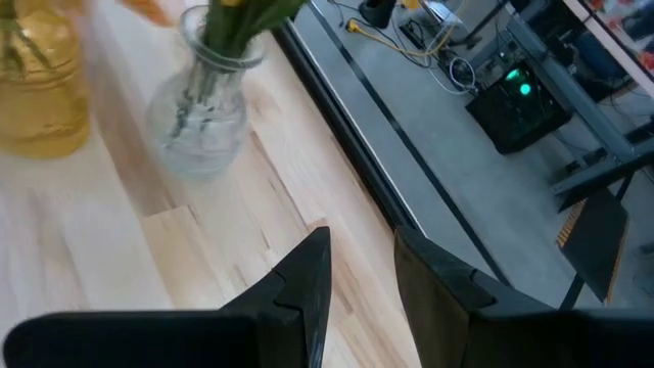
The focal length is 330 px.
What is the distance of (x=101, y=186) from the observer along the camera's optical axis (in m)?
0.250

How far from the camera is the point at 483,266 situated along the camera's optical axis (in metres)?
1.745

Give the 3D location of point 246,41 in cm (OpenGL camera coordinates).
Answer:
(-4.8, 8.2, -18.6)

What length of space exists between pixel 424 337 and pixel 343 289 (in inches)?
9.35

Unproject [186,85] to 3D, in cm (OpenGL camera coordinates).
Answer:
(-9.9, 6.9, -22.4)

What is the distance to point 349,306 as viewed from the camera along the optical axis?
30.3 centimetres

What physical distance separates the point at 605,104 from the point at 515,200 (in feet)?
3.224

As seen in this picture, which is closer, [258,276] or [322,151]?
[258,276]

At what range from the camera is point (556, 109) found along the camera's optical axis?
7.005 feet

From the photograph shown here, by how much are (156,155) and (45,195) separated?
0.261 feet

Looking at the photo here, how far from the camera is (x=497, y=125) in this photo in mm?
2399

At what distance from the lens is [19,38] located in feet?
0.580

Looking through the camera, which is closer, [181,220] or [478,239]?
[181,220]

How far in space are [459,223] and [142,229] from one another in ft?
5.909

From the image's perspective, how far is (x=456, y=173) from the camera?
2.051m

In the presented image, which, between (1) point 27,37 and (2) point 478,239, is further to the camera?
(2) point 478,239

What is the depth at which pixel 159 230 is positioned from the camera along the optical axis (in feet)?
0.839

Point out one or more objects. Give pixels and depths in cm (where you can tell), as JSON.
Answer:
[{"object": "black frame rail", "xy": [358, 154], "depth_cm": 38.6}, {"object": "round clear vase", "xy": [199, 112]}]
